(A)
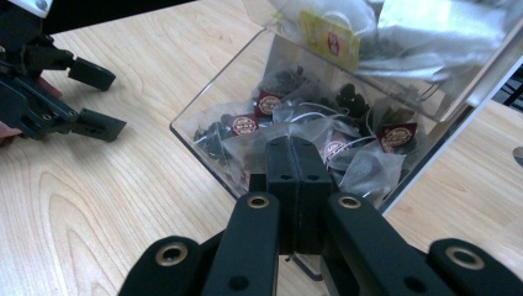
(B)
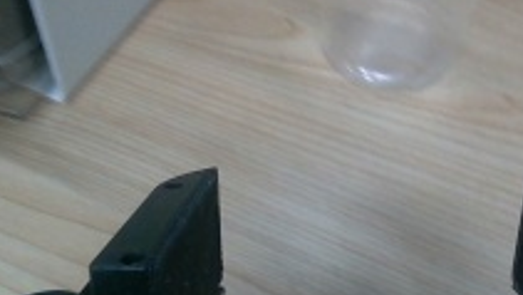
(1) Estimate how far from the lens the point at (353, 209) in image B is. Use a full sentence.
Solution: From where the picture was taken, the point at (353, 209) in image B is about 16.2 cm away.
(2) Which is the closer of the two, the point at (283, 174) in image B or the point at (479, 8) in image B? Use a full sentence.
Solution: Looking at the point at (283, 174) in image B and the point at (479, 8) in image B, the camera sits closer to the point at (283, 174) in image B.
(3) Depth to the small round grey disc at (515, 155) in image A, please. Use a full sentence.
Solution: Looking through the camera, the small round grey disc at (515, 155) in image A is about 28.9 cm away.
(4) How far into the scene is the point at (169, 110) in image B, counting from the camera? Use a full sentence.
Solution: The z-distance from the camera to the point at (169, 110) in image B is 18.9 cm.
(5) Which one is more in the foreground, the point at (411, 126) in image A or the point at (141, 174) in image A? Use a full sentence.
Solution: Out of the point at (411, 126) in image A and the point at (141, 174) in image A, closest to the camera is the point at (411, 126) in image A.
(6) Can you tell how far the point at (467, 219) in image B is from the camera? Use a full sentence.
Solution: From the lens, the point at (467, 219) in image B is about 15.7 cm away.
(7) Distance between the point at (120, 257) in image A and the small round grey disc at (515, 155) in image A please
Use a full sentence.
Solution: From the point at (120, 257) in image A to the small round grey disc at (515, 155) in image A it is 39.7 cm.
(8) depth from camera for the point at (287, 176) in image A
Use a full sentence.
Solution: The camera sees the point at (287, 176) in image A at a depth of 8.5 cm.
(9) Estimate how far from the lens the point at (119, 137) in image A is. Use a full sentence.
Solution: In camera coordinates, the point at (119, 137) in image A has a depth of 26.3 cm.
